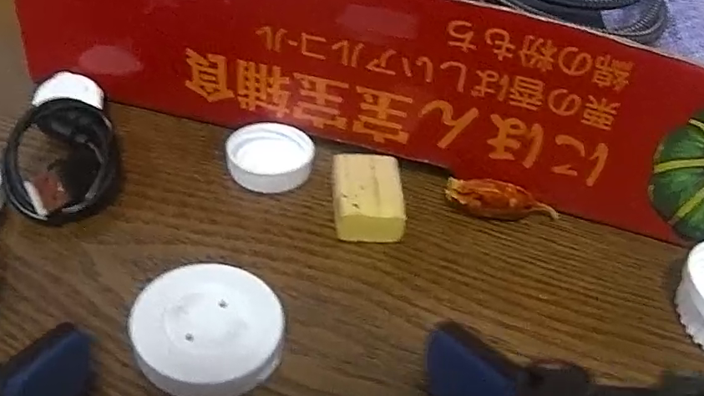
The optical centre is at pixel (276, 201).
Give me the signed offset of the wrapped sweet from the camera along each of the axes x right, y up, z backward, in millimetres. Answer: (76, -7, -197)
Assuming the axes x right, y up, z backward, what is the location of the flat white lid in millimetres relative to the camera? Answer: (-14, -39, -158)
